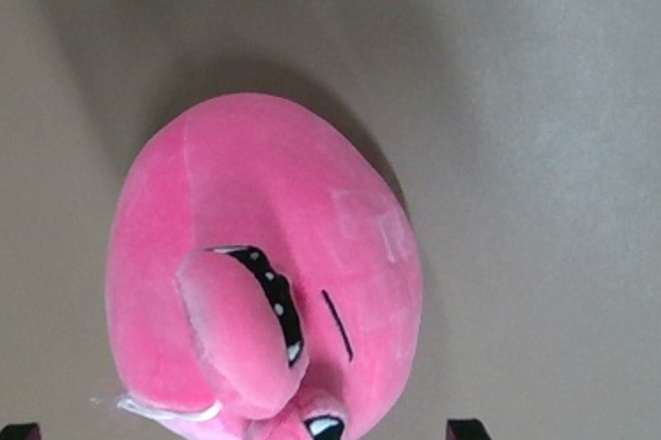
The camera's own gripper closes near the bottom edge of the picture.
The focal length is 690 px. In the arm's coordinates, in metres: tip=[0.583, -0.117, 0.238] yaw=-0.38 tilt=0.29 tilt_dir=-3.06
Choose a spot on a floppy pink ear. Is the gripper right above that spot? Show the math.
Floppy pink ear: pixel (241, 310)
Where the gripper would land: (344, 250)
Error right in the image ≈ -0.020 m
Error up in the image ≈ 0.005 m (measured parallel to the ground, though from here the point appears below the landing spot)
Image right, in the arm's axes = (cos(yaw), sin(yaw)) = (cos(-0.38), sin(-0.38)) = (0.929, -0.371)
Image up, in the arm's axes = (-sin(yaw), cos(yaw)) = (0.371, 0.929)
Move = error right × image right + error up × image up = -0.020 × (0.929, -0.371) + 0.005 × (0.371, 0.929) = (-0.017, 0.012) m
New position = tip + move = (0.583, -0.117) + (-0.017, 0.012) = (0.566, -0.105) m
Length of the move = √((-0.017)² + 0.012²) = 0.021 m
Lined up (within 0.02 m)? 0.021 ≥ 0.02, so no
